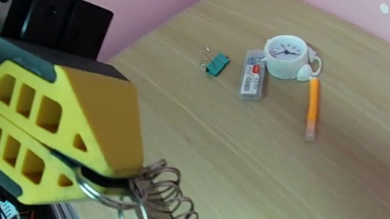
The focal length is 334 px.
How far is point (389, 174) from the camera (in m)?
0.404
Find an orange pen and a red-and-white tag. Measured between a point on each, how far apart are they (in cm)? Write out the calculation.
Orange pen: at (311, 108), depth ≈ 52.1 cm
Red-and-white tag: at (252, 80), depth ≈ 60.1 cm
Gap across the image ≈ 10.0 cm
Depth gap = 60.1 − 52.1 = 8.0 cm
Distance = √(gap across the image² + depth gap²) = √(10.0² + 8.0²) = 12.8 cm
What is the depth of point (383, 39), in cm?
57.5
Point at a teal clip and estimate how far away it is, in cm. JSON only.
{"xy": [217, 64], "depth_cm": 67.2}
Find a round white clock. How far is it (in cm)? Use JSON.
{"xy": [285, 54], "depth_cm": 60.1}
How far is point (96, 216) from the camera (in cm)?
54.2
